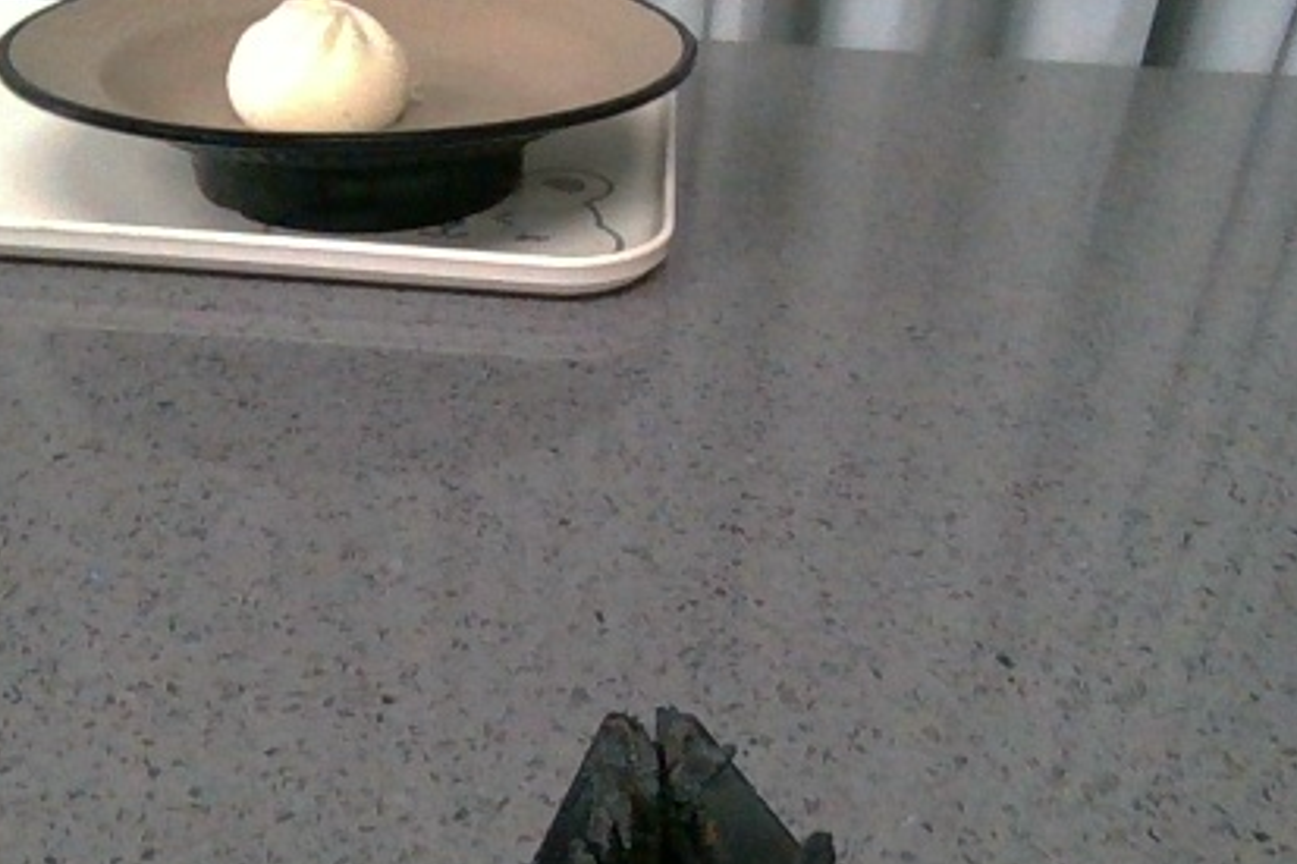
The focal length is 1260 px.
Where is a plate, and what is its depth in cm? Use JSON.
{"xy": [522, 54], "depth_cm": 47.0}
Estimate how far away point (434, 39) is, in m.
0.489
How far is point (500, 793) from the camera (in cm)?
20.2
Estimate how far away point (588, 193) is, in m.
0.425
